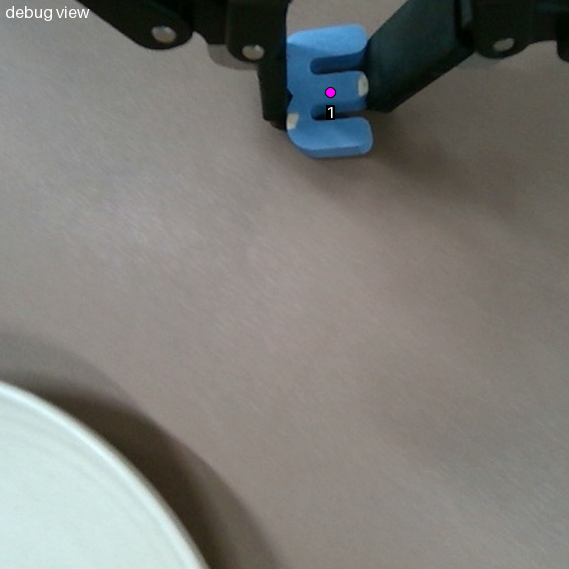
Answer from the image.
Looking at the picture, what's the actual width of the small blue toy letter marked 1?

Roughly 22 millimeters.

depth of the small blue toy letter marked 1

About 146 millimeters.

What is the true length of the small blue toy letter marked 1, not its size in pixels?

around 37 millimeters

